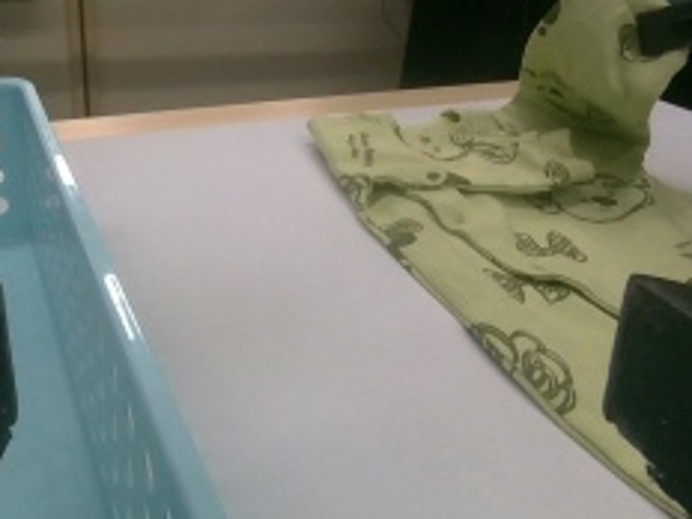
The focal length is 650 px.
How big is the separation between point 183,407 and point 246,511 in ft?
0.166

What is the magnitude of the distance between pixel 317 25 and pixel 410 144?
136.2 centimetres

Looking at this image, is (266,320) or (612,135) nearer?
(266,320)

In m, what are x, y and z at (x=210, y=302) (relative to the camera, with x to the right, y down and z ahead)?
(-0.064, 0.020, 0.295)

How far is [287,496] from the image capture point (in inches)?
8.37

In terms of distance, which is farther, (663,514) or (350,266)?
(350,266)

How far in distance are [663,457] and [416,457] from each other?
0.513 feet

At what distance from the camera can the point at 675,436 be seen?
0.086 meters

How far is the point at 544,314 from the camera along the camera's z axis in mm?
318

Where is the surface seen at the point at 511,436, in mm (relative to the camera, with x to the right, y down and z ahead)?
(60, 67, 254)

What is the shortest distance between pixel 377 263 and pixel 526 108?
0.229 m

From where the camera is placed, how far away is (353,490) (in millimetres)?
219

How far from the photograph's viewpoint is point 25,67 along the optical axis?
1.340m

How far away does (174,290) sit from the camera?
0.300m

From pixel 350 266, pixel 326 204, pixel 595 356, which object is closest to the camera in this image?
pixel 595 356

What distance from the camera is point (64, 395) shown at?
22.7cm

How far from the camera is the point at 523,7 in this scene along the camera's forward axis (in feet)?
4.983

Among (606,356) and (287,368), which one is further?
(606,356)

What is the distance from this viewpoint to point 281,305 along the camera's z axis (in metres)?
0.302

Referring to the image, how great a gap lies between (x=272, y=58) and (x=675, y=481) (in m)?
1.719

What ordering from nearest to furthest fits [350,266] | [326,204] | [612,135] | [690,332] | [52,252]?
[690,332] → [52,252] → [350,266] → [326,204] → [612,135]

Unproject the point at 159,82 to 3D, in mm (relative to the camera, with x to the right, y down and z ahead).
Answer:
(-464, -441, 1555)

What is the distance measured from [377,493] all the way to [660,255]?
0.249m
